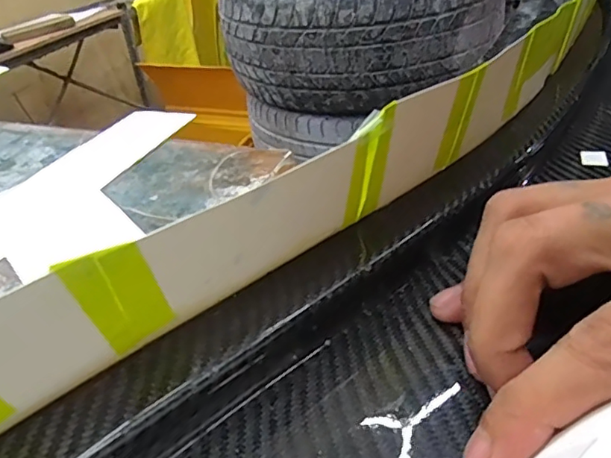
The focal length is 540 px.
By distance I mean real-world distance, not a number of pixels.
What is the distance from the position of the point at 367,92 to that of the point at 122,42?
1.266 metres

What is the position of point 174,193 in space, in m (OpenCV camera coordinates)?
(-0.081, -0.022, 0.338)

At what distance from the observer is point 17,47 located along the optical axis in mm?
1287

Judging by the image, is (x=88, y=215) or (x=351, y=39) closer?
(x=88, y=215)

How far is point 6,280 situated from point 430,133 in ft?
0.748

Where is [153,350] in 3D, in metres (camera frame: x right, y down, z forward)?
(-0.044, 0.035, 0.161)

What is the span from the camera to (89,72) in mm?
1894

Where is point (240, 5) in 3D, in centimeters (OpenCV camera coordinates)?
(-12.4, -42.8, 101.9)

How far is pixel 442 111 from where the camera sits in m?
0.193

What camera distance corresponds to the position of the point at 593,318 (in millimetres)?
132

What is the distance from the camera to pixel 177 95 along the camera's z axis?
1664 millimetres

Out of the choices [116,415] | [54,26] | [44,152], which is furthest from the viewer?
[54,26]

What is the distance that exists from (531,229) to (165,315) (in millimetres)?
103

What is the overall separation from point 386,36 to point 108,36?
1316mm

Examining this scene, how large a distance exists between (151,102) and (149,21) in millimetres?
461

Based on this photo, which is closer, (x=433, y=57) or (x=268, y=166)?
(x=268, y=166)

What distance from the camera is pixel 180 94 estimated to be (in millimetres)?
1662

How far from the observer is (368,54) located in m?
0.946

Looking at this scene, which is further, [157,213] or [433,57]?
[433,57]

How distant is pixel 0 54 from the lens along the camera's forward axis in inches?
49.41

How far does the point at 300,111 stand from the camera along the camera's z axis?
1.072m

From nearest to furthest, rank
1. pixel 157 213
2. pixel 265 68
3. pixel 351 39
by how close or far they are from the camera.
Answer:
1. pixel 157 213
2. pixel 351 39
3. pixel 265 68

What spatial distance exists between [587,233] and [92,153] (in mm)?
345
